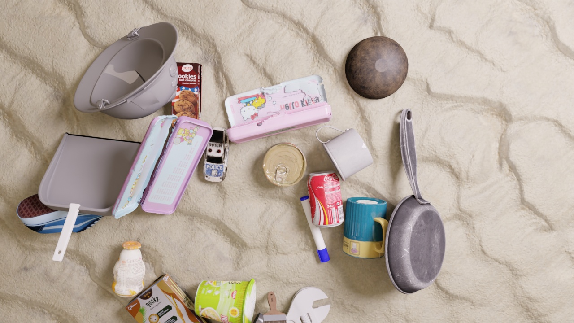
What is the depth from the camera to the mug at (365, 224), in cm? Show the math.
Opposite edges: (365, 197), (365, 258)
Physical span parallel to the image plane ≈ 11.9 cm
Apparent span = 258 − 197 = 61 px
Focal length ≈ 410 px
Depth = focal length × physical span ÷ apparent span = 410 × 11.9 ÷ 61 = 80.0 cm
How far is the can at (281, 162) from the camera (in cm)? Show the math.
Opposite edges: (285, 142), (285, 187)
Physical span parallel to the image plane ≈ 8.9 cm
Apparent span = 187 − 142 = 45 px
Depth = focal length × physical span ÷ apparent span = 410 × 8.9 ÷ 45 = 81.1 cm
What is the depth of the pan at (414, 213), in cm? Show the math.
Opposite edges: (409, 109), (393, 283)
Physical span parallel to the image plane ≈ 33.5 cm
Apparent span = √((409 − 393)² + (283 − 109)²) = 175 px
Depth = focal length × physical span ÷ apparent span = 410 × 33.5 ÷ 175 = 78.5 cm
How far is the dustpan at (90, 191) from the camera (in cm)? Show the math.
Opposite edges: (104, 138), (53, 260)
Physical span parallel to the image plane ≈ 25.0 cm
Apparent span = √((104 − 53)² + (260 − 138)²) = 132 px
Depth = focal length × physical span ÷ apparent span = 410 × 25.0 ÷ 132 = 77.7 cm
